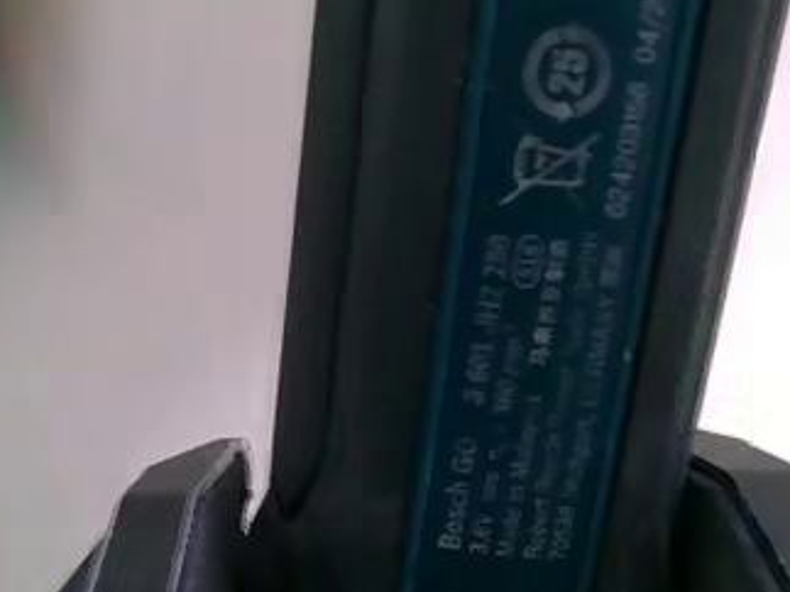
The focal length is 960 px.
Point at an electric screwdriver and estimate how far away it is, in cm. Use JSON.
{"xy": [549, 18], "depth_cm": 6.1}
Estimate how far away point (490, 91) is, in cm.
6.2
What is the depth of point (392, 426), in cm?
6.9
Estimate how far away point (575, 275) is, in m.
0.07
